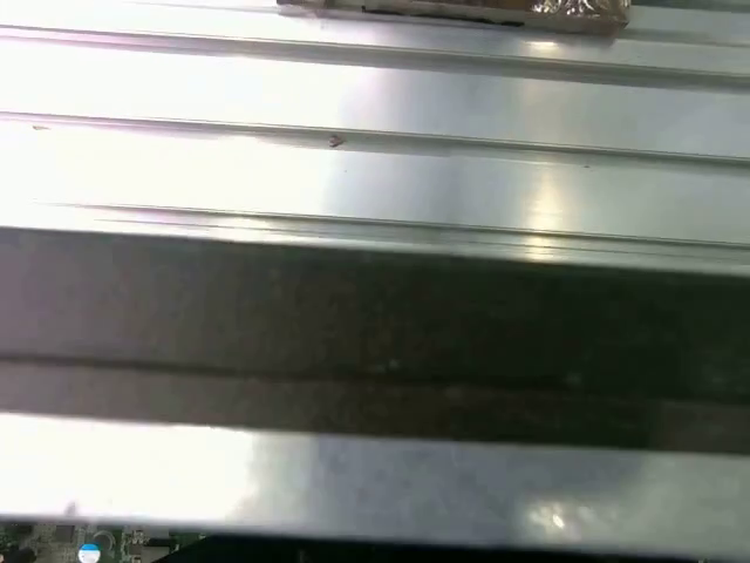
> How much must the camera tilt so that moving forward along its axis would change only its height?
About 1 deg
